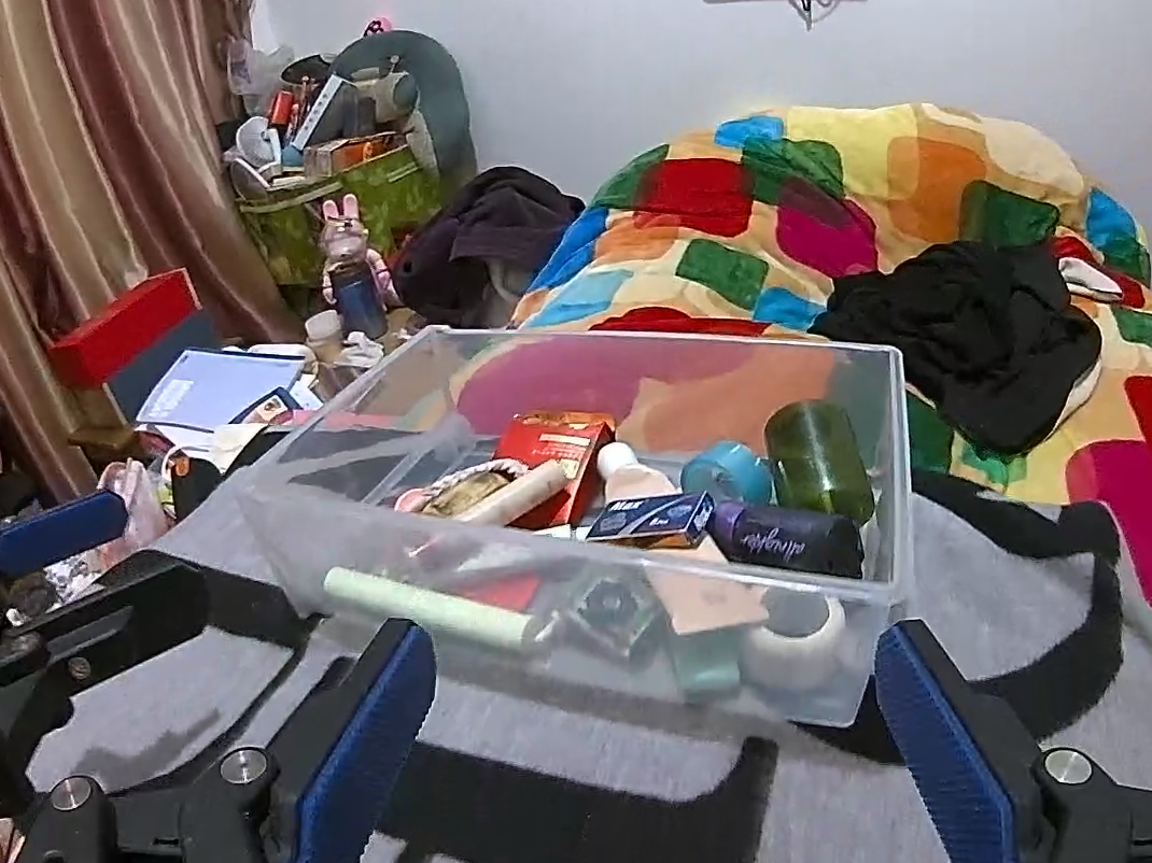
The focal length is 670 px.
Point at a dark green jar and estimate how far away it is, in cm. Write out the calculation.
Location: (815, 466)
Edges: (773, 475), (860, 456)
Apparent size = sqrt((860 - 773)**2 + (475 - 456)**2) = 89 px
Actual size ~ 3.9 cm
Depth = focal length * actual size / apparent size = 670 * 3.9 / 89 = 29.4 cm
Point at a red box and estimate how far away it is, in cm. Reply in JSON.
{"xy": [164, 300], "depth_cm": 94.7}
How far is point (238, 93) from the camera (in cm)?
161.8
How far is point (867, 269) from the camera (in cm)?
79.7
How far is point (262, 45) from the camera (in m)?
1.707
